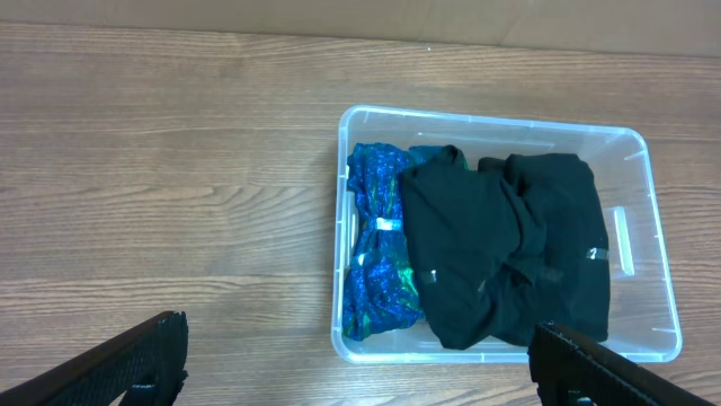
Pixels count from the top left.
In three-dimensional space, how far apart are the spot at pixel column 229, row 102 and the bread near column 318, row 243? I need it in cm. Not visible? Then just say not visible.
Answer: not visible
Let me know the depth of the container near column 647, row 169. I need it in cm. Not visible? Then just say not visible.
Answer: It's 45.7 centimeters away.
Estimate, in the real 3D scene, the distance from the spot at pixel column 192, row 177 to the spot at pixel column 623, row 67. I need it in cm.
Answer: 76.9 centimeters
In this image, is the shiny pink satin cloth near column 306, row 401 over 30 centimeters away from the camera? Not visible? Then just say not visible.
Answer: not visible
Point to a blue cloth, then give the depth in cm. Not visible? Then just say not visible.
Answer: column 377, row 254, 39.5 centimeters
